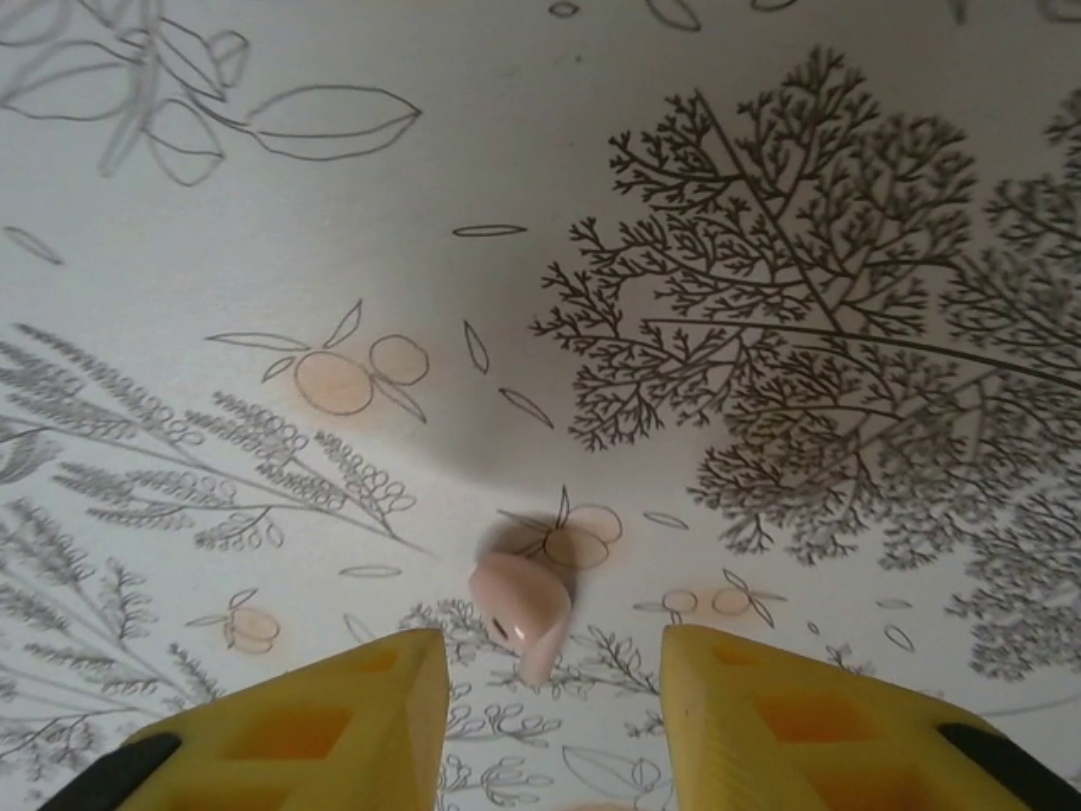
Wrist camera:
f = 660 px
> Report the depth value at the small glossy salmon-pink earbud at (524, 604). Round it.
0.11 m.
